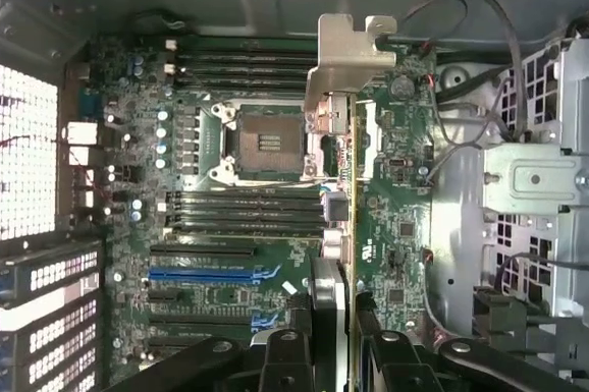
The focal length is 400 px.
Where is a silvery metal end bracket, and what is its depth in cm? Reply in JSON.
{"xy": [529, 178], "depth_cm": 27.3}
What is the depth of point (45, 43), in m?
0.27
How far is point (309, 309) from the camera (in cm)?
13.6
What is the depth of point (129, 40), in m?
0.35
